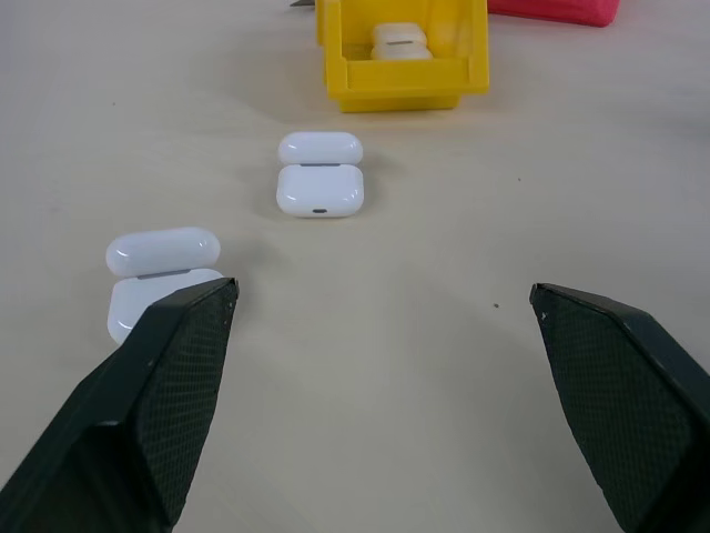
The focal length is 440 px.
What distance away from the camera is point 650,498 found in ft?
0.20

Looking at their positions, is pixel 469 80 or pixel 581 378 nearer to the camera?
pixel 581 378

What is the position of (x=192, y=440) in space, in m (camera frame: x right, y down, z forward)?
(-0.027, 0.029, 0.073)

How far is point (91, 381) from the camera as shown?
62 millimetres

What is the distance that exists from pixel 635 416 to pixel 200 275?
0.561 ft

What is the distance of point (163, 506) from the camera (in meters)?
0.06

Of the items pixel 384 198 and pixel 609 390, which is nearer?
pixel 609 390

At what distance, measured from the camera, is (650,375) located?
0.06 m

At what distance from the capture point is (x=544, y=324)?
0.10 metres

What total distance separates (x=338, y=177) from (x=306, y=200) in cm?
2.4

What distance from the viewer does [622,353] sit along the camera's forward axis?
0.225ft

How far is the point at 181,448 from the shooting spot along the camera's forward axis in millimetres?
69

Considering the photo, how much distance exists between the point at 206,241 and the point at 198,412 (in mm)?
134

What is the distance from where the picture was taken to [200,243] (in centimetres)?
19.7

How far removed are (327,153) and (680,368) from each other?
21.2 cm

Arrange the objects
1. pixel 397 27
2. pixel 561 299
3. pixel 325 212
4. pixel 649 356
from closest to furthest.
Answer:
1. pixel 649 356
2. pixel 561 299
3. pixel 325 212
4. pixel 397 27

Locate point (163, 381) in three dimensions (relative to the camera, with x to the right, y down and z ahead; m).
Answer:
(-0.027, 0.016, 0.063)

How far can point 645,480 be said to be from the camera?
6.4 cm

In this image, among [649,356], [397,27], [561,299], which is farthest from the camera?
[397,27]

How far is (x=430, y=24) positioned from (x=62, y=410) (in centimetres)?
39.0

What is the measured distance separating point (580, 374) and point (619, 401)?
0.038 ft

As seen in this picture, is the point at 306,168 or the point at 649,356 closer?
the point at 649,356

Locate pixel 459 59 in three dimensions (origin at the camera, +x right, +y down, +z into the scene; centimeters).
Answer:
(7.7, -14.6, 30.3)
